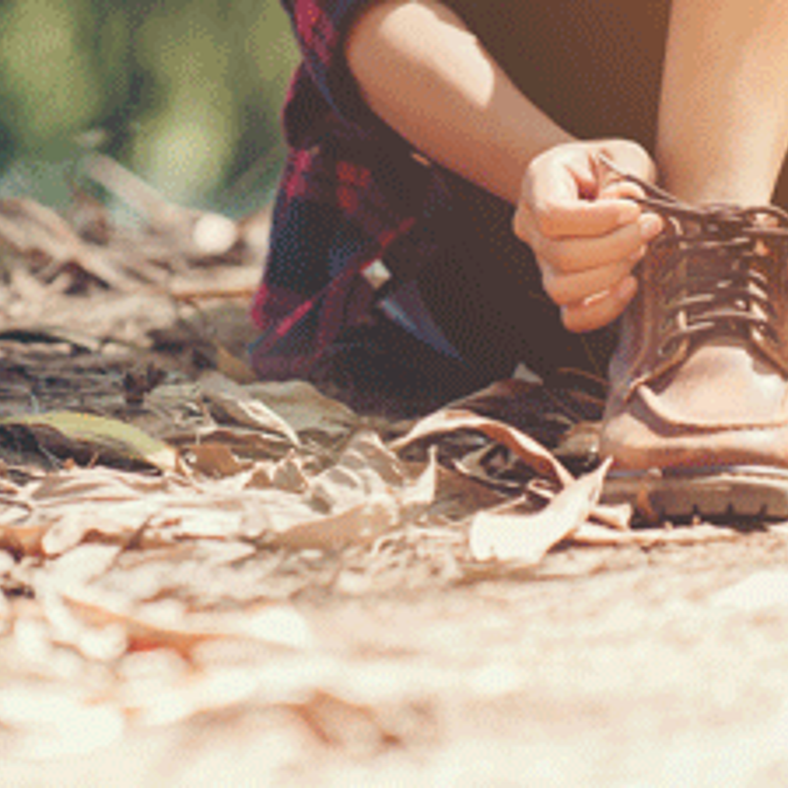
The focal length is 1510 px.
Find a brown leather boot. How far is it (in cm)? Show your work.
Pixel: (712, 372)
Endpoints: (705, 516), (716, 208)
Size in pixels = sqrt((716 - 705)**2 + (516 - 208)**2) = 308 px
Physical size ~ 14.9 cm
Depth = focal length * physical size / size in pixels = 1510 * 14.9 / 308 = 73.0 cm
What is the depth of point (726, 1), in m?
0.759
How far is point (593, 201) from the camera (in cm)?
72.9
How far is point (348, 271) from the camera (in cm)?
97.1
